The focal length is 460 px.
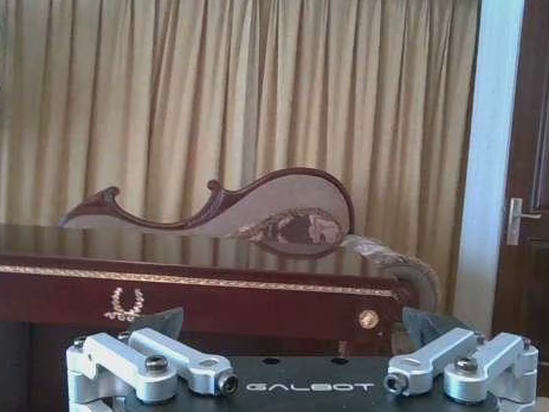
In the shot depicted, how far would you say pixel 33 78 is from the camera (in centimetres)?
299.2

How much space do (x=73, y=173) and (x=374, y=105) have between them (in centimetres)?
208.0

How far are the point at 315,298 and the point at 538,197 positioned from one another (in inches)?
70.49

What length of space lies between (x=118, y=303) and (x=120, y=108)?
2.33 metres

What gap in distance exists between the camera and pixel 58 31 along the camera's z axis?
299.0 cm

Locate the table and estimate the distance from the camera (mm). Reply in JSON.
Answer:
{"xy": [134, 278], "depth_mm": 1008}

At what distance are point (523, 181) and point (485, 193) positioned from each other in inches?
11.17

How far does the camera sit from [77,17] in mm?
2997

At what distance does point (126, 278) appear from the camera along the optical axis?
1.01 meters

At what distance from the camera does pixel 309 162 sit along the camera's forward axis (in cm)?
319.0

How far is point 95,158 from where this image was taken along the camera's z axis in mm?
3070

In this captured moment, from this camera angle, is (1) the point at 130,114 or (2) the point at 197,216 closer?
(2) the point at 197,216

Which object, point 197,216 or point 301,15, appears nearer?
point 197,216

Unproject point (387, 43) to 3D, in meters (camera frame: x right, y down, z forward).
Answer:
(0.778, -1.120, 3.191)

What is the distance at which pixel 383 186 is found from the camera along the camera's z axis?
3243 mm

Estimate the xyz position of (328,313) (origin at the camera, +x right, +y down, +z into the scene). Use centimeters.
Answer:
(12.1, 24.1, 104.0)

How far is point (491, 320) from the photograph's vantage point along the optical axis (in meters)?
2.41

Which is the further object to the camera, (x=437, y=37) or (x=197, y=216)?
(x=437, y=37)
